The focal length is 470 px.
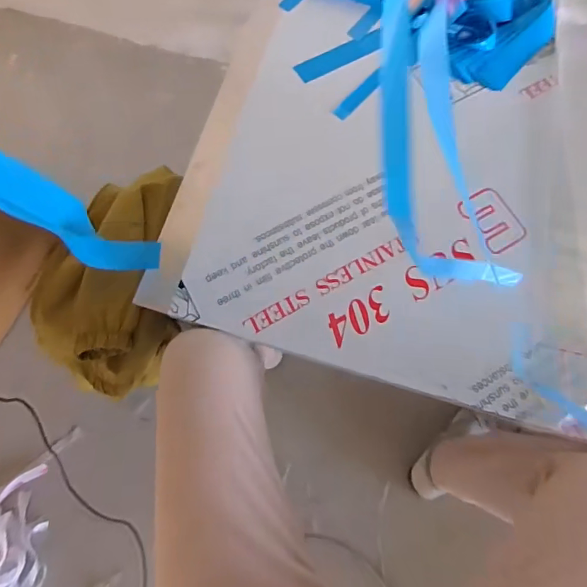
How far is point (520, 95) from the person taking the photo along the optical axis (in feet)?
2.416

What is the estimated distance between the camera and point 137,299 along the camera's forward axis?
2.083ft

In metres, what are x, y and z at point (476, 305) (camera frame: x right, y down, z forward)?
(0.246, 0.008, 0.657)

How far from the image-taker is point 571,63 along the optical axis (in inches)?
29.44

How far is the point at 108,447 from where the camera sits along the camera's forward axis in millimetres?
1056

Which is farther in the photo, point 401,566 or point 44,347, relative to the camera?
point 401,566

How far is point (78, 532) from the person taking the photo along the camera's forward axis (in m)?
0.970

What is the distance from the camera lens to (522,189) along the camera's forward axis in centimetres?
70.5

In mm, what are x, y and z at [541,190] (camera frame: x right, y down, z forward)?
(371, -162, 705)

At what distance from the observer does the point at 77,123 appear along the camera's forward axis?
131.0 centimetres

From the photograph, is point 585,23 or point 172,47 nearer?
point 585,23

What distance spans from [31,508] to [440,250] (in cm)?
91.7

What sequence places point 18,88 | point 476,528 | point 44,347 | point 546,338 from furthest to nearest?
point 18,88 → point 476,528 → point 44,347 → point 546,338

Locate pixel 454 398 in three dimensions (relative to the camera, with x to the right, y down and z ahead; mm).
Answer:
(199, 123, 626)

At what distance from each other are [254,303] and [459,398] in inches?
11.29

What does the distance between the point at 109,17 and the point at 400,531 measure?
1.488 metres

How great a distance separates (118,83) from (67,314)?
0.927m

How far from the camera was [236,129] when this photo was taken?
0.690 m

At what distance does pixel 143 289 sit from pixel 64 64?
998mm

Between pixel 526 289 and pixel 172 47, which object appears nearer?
pixel 526 289

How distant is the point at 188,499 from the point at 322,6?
0.763 metres

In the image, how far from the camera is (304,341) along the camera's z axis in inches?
25.09

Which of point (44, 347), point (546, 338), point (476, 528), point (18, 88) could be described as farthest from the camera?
point (18, 88)
